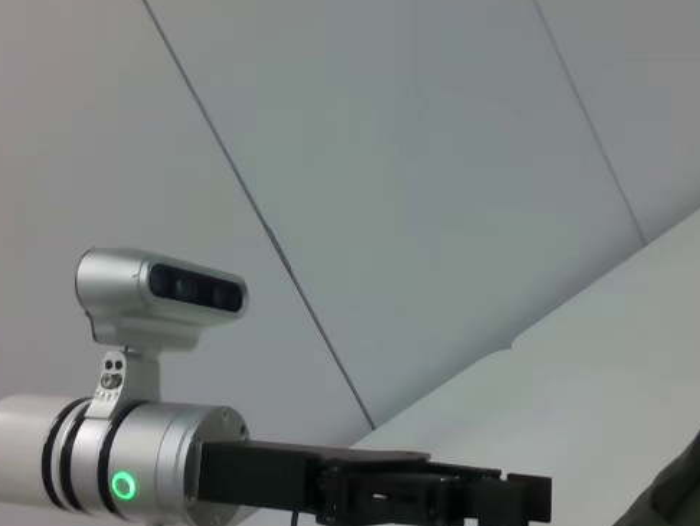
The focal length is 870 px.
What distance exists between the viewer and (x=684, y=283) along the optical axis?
82.0 centimetres

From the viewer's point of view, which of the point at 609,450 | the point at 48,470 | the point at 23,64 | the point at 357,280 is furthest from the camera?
the point at 357,280

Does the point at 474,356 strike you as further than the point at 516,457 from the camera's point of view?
Yes

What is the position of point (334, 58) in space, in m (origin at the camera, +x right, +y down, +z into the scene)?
(-0.015, -0.203, 0.865)

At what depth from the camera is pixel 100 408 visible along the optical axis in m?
0.43

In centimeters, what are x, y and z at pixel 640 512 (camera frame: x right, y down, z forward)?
(16.7, 14.3, 50.7)

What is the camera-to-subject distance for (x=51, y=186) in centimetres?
78.4

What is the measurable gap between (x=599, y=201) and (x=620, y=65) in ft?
0.50

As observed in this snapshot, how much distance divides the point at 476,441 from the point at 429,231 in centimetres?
26.1

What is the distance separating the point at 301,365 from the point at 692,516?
18.05 inches

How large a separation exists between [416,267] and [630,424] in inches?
13.20

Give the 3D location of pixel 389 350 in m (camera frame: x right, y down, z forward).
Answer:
(0.041, 0.092, 0.910)

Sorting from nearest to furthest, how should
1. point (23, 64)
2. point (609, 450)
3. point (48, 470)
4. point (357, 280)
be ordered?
point (48, 470)
point (609, 450)
point (23, 64)
point (357, 280)

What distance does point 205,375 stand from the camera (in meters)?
0.85

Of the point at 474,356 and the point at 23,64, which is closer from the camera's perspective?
the point at 23,64

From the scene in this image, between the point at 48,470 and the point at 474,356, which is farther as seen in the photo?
the point at 474,356

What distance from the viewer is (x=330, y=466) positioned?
39.8cm

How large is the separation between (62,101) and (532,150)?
1.590 feet

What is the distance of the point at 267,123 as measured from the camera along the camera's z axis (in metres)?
0.85

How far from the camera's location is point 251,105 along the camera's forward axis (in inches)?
33.06

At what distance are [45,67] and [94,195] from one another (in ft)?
0.39

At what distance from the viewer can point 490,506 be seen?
1.277 feet

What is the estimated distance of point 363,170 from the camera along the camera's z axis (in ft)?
2.90
